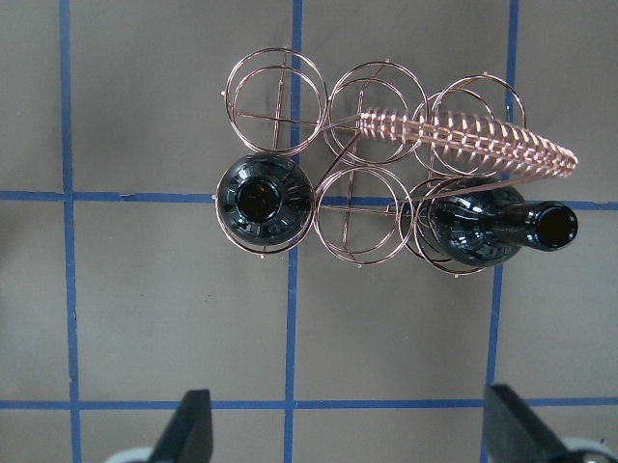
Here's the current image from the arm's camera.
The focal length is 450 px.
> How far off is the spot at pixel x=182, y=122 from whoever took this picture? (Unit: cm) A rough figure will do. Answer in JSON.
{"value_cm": 48}
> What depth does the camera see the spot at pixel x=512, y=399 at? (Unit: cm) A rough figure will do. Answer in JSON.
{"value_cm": 13}
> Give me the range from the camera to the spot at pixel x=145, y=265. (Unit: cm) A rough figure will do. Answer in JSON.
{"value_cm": 50}
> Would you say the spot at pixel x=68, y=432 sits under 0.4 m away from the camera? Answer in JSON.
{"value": false}
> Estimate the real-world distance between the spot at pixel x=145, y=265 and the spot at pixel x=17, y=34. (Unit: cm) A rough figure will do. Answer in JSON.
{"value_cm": 28}
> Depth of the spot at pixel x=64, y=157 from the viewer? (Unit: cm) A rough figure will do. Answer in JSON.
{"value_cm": 48}
